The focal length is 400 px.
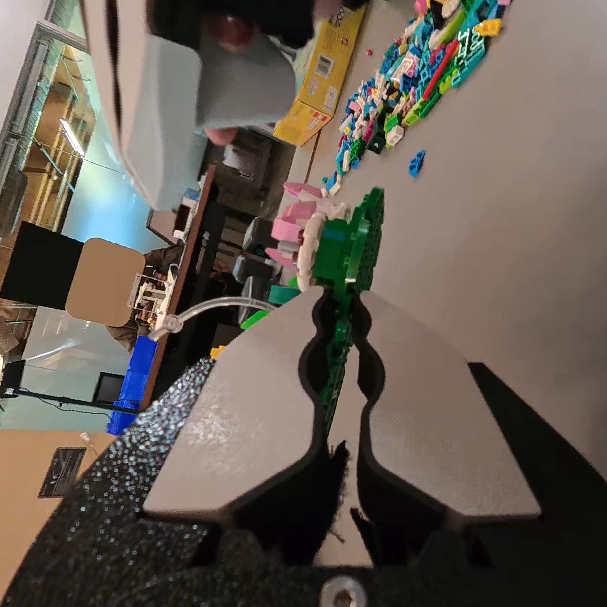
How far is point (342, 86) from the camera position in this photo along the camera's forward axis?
658 millimetres

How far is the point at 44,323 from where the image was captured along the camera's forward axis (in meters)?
3.662

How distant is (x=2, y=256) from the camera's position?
3821 mm

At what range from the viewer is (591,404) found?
143 millimetres

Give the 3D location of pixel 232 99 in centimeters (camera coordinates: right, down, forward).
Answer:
(-2.3, -7.0, 14.5)

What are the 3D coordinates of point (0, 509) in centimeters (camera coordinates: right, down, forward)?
(-38.5, 26.9, 54.2)

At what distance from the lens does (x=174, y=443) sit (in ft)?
0.247

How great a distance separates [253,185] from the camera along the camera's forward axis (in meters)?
5.050

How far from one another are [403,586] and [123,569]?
3.9 cm

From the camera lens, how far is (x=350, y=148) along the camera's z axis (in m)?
0.503

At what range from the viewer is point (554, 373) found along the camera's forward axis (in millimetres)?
162

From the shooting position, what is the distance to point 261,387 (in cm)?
8.7

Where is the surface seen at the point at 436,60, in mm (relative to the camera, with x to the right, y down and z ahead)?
(117, -207, 345)
